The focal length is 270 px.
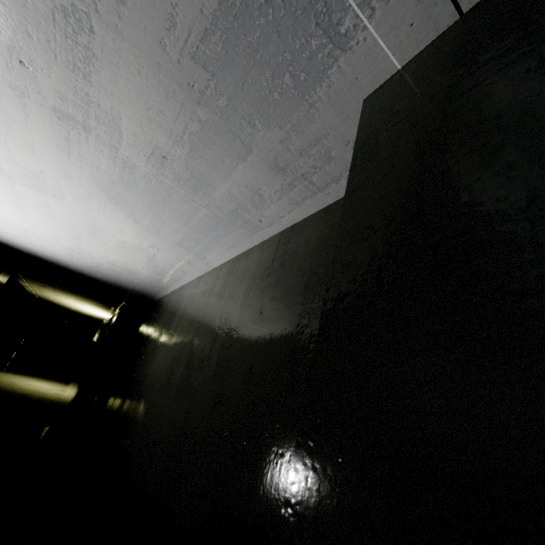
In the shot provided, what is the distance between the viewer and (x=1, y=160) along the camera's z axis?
3121mm

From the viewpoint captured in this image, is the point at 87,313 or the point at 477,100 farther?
the point at 87,313

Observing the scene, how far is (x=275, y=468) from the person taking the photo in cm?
148

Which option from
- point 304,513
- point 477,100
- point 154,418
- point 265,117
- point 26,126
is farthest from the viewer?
point 154,418

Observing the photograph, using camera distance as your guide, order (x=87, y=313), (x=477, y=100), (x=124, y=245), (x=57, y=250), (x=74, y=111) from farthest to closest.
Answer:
(x=87, y=313), (x=57, y=250), (x=124, y=245), (x=74, y=111), (x=477, y=100)

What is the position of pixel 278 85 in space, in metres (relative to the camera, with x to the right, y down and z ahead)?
(0.04, -1.09, 1.58)

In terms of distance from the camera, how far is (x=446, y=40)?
1148 millimetres

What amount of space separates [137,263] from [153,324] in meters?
1.63

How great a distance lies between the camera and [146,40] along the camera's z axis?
1.56 m

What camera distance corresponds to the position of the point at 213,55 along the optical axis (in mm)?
1535

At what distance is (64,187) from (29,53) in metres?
1.78

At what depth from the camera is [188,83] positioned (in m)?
1.71

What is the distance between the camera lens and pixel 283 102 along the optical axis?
1.67 metres

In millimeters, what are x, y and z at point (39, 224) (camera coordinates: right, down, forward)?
(-3943, -815, 4613)

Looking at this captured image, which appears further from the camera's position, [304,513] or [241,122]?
[241,122]

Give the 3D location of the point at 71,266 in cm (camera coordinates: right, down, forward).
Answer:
(-480, -15, 652)

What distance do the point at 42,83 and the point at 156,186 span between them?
1066 mm

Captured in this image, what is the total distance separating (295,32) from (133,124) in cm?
144

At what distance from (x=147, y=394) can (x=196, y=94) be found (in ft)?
12.9

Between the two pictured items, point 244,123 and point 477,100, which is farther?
point 244,123

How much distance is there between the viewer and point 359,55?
1.36 metres

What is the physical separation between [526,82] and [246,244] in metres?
2.81

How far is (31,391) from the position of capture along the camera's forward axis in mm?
9852
